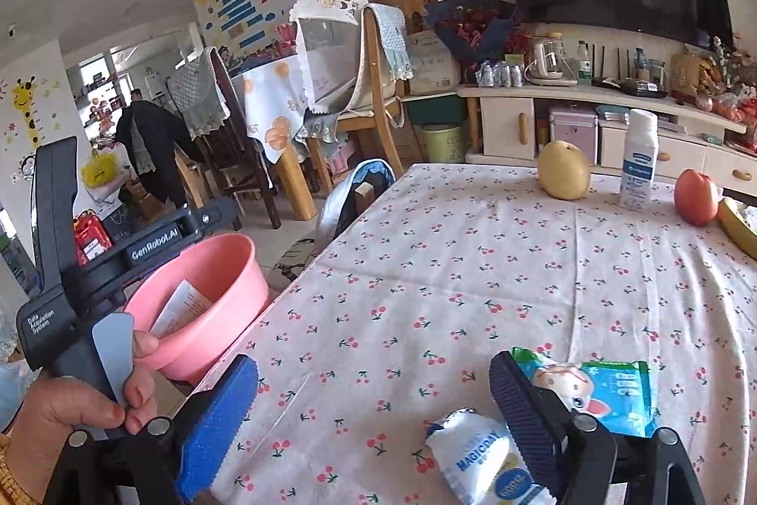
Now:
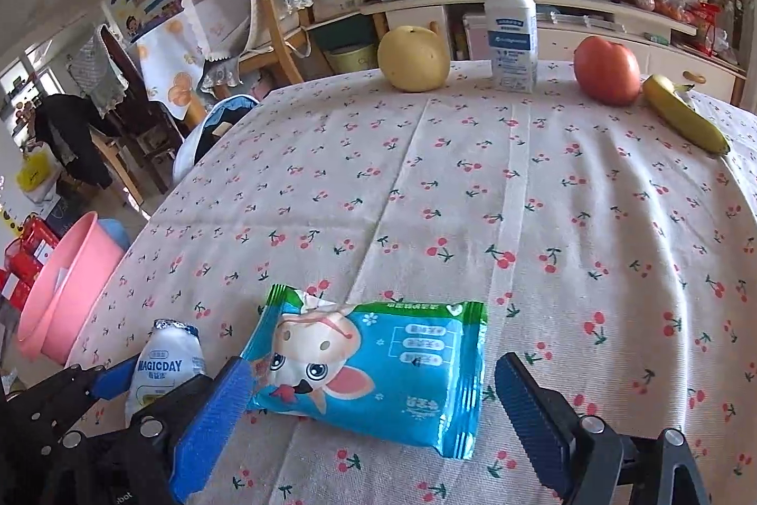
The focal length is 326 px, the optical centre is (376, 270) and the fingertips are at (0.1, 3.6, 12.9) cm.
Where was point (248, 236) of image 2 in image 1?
[462, 300]
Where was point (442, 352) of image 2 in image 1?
[638, 388]
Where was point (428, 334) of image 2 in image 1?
[628, 378]
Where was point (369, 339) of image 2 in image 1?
[597, 382]
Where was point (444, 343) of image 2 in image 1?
[637, 383]
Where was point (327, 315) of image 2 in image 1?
[568, 368]
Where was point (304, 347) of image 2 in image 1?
[565, 388]
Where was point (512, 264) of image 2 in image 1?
[657, 339]
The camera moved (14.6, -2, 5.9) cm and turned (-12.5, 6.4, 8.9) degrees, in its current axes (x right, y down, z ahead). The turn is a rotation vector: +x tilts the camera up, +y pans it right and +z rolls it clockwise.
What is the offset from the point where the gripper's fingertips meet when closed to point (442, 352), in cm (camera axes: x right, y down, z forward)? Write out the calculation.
Match in image 1: (638, 388)
Lens distortion: too large to triangulate
Depth by eye ~ 13.4 cm
Right of the camera ~ 2.8 cm
Down from the camera ~ 3.5 cm
From the fingertips = (right, down, depth) - fingertips = (2.8, 3.5, 13.4) - (0.1, 3.6, 12.9) = (2.7, -0.1, 0.5) cm
Is that point where the fingertips would close? maybe
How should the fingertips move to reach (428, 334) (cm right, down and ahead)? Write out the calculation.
Match in image 1: (628, 378)
Lens distortion: too large to triangulate
Depth by eye ~ 14.0 cm
Right of the camera = (x - centre x) * depth / focal length = (428 - 376) * 14.0 / 326 = 2.2 cm
Down from the camera = (y - centre y) * depth / focal length = (334 - 270) * 14.0 / 326 = 2.7 cm
From the fingertips = (right, down, depth) - fingertips = (2.2, 2.7, 14.0) - (0.1, 3.6, 12.9) = (2.1, -0.9, 1.1) cm
Is that point where the fingertips would close? maybe
